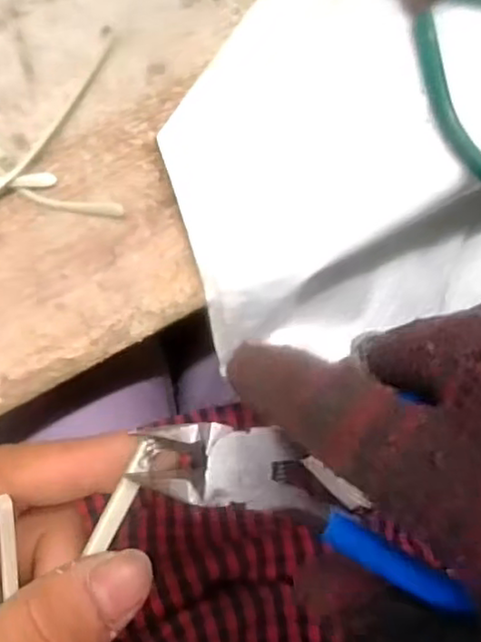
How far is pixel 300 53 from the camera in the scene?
1.124 ft

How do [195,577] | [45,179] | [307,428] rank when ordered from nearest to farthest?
1. [307,428]
2. [45,179]
3. [195,577]

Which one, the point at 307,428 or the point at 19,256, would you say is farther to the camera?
the point at 19,256

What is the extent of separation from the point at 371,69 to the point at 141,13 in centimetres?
12.1

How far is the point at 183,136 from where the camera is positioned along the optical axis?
13.00 inches

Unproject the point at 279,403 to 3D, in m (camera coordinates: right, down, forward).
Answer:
(0.009, 0.022, 0.180)

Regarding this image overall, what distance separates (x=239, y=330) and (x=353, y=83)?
136mm

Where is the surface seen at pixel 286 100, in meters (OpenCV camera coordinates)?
(0.020, -0.110, 0.344)

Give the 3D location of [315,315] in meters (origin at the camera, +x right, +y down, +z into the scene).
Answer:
(0.044, -0.003, 0.441)

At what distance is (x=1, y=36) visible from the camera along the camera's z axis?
33.5cm

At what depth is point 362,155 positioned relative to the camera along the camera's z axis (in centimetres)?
35.3

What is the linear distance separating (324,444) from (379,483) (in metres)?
0.015

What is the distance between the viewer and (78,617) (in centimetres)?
14.9

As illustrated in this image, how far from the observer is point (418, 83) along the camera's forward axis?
13.94 inches

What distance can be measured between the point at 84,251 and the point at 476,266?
339 millimetres

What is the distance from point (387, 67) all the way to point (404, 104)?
0.066 ft

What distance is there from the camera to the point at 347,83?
13.77 inches

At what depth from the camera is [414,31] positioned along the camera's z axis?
1.148ft

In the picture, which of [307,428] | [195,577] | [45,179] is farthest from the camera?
[195,577]

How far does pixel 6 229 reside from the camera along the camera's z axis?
32.3 cm

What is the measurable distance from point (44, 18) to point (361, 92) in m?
0.168

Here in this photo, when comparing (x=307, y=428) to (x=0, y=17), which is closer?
(x=307, y=428)

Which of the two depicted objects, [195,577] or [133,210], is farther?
[195,577]
